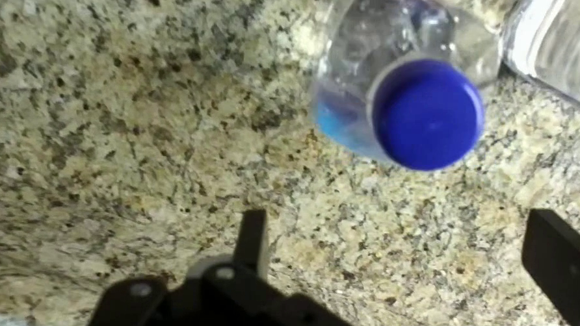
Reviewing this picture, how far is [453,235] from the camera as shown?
34.4 centimetres

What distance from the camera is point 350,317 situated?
1.152 ft

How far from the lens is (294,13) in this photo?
0.965 feet

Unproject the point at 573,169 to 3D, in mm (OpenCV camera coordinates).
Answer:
(194, 5, 319)

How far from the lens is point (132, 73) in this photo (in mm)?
314

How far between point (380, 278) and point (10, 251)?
24.8 centimetres

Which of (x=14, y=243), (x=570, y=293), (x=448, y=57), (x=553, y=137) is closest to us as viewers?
(x=570, y=293)

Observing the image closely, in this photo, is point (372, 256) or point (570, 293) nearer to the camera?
point (570, 293)

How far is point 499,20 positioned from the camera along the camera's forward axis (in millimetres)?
288

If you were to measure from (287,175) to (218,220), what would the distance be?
63 millimetres

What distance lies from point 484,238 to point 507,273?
0.126 feet

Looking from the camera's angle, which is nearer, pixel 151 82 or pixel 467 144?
pixel 467 144

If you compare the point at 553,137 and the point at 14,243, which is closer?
the point at 14,243

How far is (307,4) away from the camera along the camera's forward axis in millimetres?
292

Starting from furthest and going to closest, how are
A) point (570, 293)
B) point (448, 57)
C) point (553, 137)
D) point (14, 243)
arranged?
point (553, 137), point (14, 243), point (448, 57), point (570, 293)

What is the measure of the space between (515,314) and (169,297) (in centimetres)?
34.1

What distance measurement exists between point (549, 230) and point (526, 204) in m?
0.211

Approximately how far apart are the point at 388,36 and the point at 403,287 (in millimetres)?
247

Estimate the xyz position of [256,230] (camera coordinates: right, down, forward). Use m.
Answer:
(-0.010, 0.020, 0.138)

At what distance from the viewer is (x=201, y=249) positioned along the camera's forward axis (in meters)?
0.355

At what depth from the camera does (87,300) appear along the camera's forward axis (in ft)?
0.863

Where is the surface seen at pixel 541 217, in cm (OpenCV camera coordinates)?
(7.9, 1.7, 14.5)

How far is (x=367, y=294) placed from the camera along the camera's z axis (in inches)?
14.42
